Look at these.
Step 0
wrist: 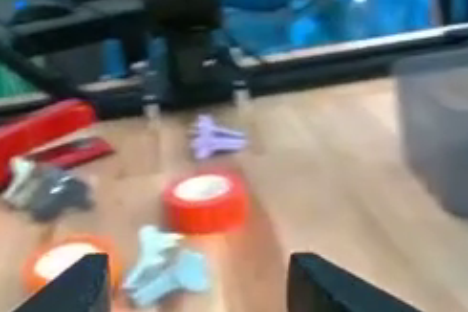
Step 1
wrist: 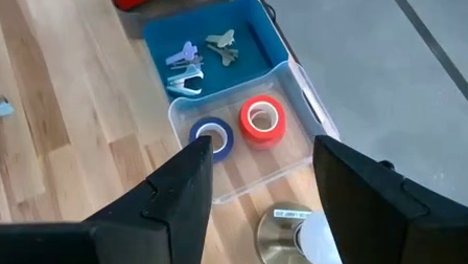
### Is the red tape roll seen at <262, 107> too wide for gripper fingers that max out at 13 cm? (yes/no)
no

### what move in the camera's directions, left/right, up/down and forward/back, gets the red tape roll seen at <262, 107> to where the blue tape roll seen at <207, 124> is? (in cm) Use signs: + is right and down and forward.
(-7.6, 2.5, -0.3)

